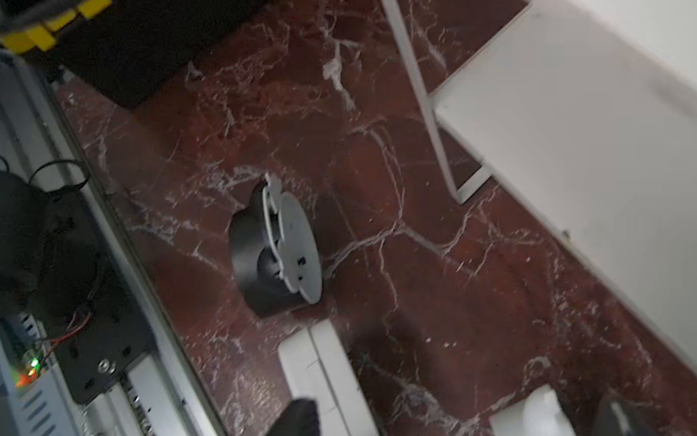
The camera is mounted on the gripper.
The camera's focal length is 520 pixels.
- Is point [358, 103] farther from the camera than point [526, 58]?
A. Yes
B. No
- A.
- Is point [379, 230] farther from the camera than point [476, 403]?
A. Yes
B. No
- A.
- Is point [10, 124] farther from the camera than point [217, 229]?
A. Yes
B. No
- A.
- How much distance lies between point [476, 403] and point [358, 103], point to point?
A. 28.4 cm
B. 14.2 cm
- A.
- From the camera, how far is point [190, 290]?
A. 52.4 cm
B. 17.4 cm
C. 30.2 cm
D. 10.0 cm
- A.
